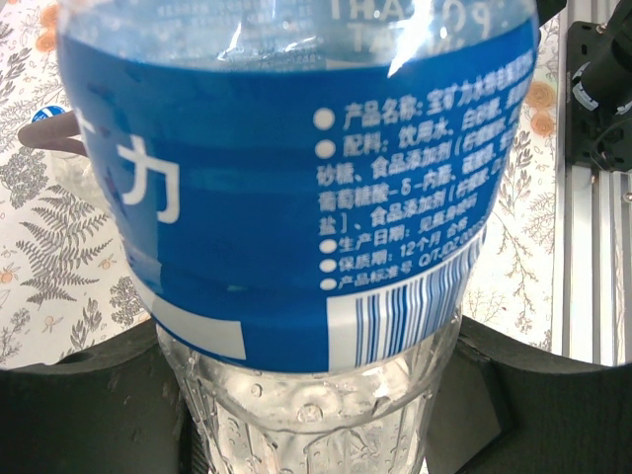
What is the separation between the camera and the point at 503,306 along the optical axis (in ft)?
1.252

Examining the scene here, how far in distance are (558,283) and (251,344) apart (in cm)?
41.6

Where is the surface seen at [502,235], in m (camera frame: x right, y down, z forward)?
(0.199, -0.002, 0.403)

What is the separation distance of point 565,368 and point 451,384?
0.026 meters

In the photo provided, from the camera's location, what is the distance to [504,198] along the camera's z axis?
1.362 feet

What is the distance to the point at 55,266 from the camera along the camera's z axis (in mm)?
392

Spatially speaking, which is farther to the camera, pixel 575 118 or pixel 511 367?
pixel 575 118

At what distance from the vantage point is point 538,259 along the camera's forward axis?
0.396 metres

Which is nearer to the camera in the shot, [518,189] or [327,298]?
[327,298]

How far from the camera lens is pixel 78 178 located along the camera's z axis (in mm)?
407

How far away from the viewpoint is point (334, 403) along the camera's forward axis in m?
0.073

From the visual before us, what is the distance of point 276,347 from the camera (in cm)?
6.5

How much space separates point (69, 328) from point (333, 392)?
39.0 centimetres

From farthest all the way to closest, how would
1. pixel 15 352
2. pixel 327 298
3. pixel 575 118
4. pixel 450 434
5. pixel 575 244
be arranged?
pixel 575 118 → pixel 575 244 → pixel 15 352 → pixel 450 434 → pixel 327 298

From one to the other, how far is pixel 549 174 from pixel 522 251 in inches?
3.89

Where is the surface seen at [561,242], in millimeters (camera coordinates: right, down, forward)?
(261, 5, 401)

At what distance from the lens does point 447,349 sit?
8.7 cm
